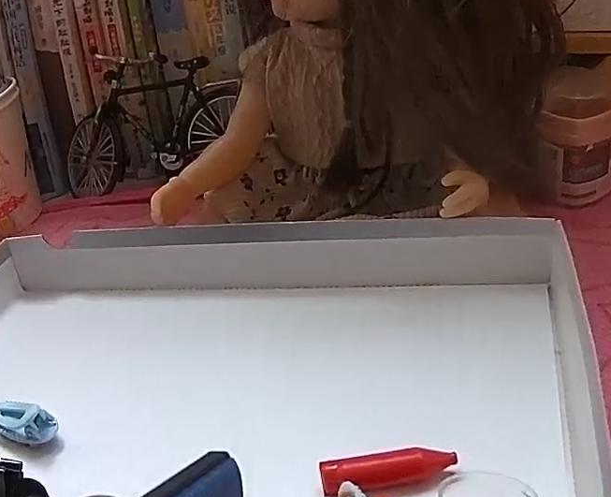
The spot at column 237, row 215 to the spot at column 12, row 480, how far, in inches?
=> 8.1 in
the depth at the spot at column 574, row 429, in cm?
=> 22.2 cm
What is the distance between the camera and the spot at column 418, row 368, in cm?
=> 27.7 cm
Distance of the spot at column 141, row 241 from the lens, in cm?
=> 36.0 cm
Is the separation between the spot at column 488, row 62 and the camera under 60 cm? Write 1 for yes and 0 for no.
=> 1
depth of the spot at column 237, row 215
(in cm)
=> 39.7 cm
